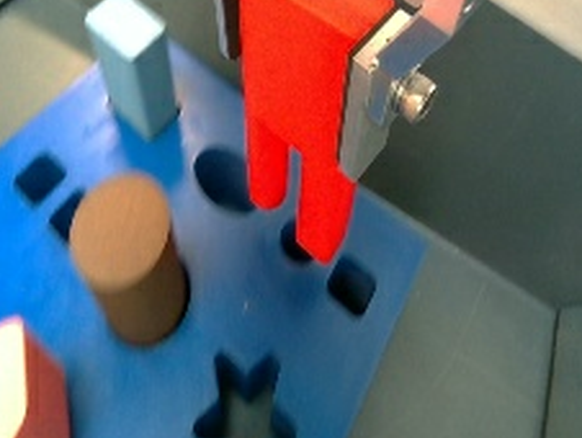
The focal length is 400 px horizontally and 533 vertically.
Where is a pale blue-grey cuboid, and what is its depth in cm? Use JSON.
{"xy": [132, 57], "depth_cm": 21.0}
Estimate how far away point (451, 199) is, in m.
0.273
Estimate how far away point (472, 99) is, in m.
0.243
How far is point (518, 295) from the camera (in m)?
0.270
